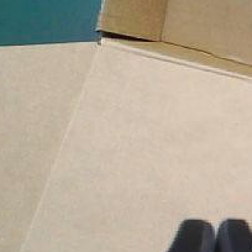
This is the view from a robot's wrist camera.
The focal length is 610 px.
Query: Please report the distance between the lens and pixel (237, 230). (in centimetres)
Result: Approximately 11.2 centimetres.
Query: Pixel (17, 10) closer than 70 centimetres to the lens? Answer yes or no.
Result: Yes.
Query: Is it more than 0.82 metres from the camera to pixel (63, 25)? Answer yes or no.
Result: No.
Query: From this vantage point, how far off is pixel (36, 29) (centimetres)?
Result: Approximately 50.9 centimetres.
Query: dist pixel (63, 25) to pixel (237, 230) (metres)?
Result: Approximately 0.421 metres.
